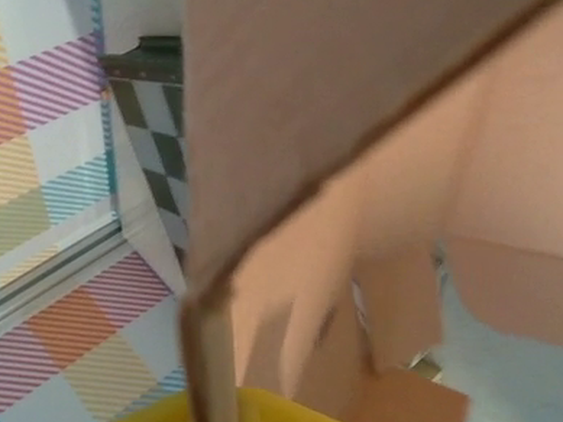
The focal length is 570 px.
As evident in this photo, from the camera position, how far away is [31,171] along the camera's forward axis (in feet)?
1.953

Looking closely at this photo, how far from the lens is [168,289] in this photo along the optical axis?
77.3 cm

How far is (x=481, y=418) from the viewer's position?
383mm

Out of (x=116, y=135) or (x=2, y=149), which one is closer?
(x=2, y=149)

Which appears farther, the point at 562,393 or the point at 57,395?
the point at 57,395

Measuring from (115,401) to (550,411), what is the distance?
1.660ft

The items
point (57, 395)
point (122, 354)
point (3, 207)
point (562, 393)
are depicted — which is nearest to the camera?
point (562, 393)

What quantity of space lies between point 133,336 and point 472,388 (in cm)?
47.5

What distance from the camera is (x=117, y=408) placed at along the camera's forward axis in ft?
2.204

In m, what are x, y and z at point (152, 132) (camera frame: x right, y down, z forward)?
(-0.097, -0.060, 0.422)

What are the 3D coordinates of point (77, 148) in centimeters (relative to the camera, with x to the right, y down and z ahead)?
(-23.1, -7.2, 62.3)

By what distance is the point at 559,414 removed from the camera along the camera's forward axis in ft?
1.083

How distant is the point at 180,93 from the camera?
0.362 metres

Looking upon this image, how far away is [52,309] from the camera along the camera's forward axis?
72.8cm

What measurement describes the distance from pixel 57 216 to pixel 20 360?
189 mm

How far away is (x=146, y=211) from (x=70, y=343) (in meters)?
0.219

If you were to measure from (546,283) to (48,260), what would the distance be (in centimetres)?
64.6

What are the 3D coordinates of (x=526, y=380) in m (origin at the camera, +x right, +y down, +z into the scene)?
(0.136, 0.095, 0.335)

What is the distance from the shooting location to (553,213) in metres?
0.218

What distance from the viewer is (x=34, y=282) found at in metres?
0.719

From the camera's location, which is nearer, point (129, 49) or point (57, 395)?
point (129, 49)

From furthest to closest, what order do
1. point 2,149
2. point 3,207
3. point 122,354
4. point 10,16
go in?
point 122,354 → point 3,207 → point 2,149 → point 10,16
